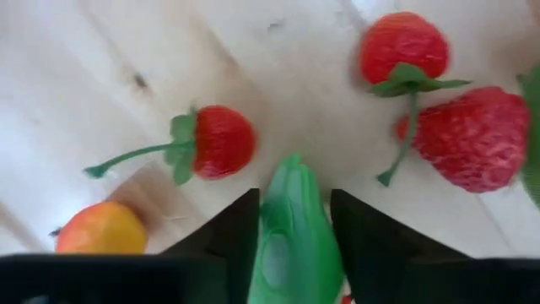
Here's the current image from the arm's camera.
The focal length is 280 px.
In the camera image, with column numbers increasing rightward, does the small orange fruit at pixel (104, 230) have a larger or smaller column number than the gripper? smaller
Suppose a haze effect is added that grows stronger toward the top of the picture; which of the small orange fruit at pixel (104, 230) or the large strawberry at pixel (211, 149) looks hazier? the large strawberry
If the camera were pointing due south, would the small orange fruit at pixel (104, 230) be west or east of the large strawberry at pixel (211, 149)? east
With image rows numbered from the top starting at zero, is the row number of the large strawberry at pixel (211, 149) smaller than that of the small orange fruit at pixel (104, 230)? yes
